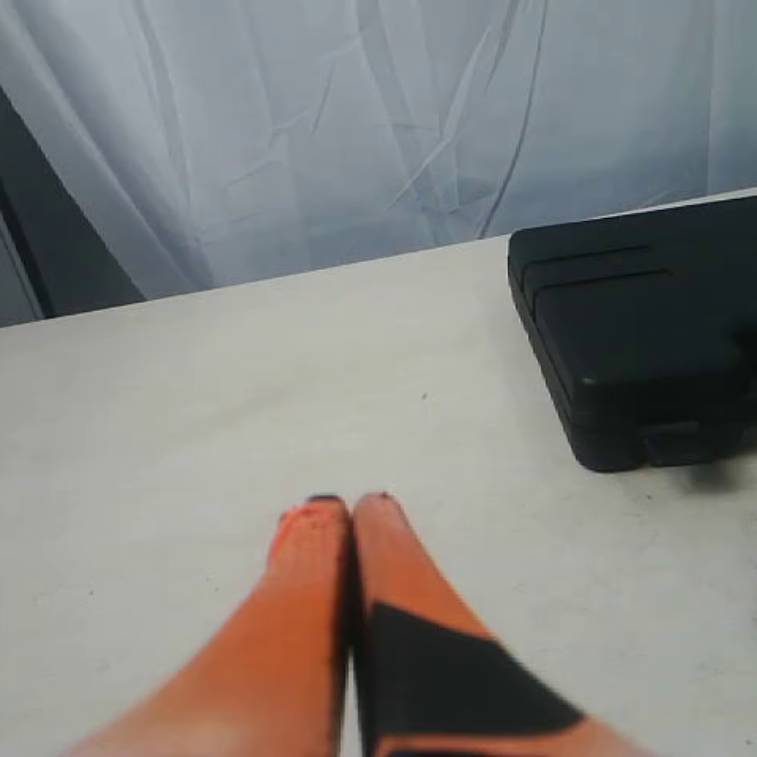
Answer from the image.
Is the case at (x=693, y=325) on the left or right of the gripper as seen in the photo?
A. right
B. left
A
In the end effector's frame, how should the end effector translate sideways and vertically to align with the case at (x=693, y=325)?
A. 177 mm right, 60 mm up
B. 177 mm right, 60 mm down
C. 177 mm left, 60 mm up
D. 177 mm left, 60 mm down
B
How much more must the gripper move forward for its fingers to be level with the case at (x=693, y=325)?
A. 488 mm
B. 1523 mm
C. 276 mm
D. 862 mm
C
